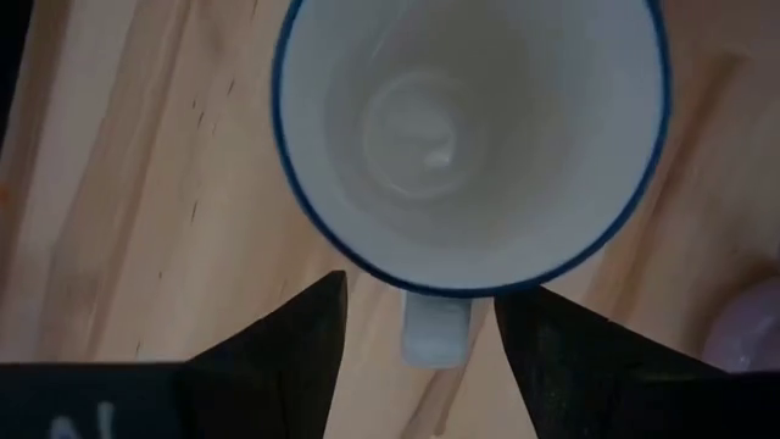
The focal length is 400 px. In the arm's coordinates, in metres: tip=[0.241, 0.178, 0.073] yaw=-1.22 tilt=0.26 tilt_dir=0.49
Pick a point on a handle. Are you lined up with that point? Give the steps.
Handle: at (436, 316)
Going straight down, the gripper lands at: (429, 291)
Offset right in the image ≈ 0.002 m
Offset up in the image ≈ -0.004 m
Image right, in the arm's axes = (cos(yaw), sin(yaw)) = (cos(-1.22), sin(-1.22)) = (0.344, -0.939)
Image up, in the arm's axes = (-sin(yaw), cos(yaw)) = (0.939, 0.344)
Move = offset right × image right + offset up × image up = 0.002 × (0.344, -0.939) + (-0.004) × (0.939, 0.344) = (-0.003, -0.003) m
Target = tip + move = (0.241, 0.178) + (-0.003, -0.003) = (0.238, 0.175) m
Length of the move = √((-0.003)² + (-0.003)²) = 0.004 m
Lined up (within 0.02 m)? 0.004 < 0.02, so yes
